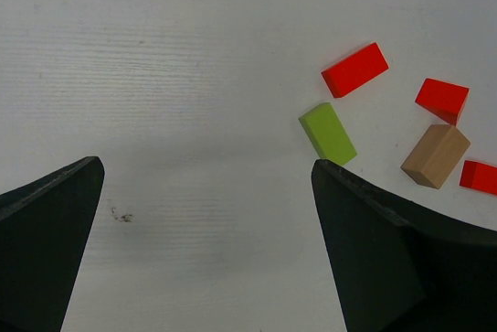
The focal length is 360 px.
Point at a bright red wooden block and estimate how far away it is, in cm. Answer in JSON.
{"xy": [481, 176], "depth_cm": 31.4}
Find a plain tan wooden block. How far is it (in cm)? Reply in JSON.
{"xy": [438, 152], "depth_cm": 29.1}
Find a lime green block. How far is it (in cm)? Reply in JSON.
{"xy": [322, 124], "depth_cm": 28.1}
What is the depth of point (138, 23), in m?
0.26
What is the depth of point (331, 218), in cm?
12.5
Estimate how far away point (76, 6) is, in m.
0.26
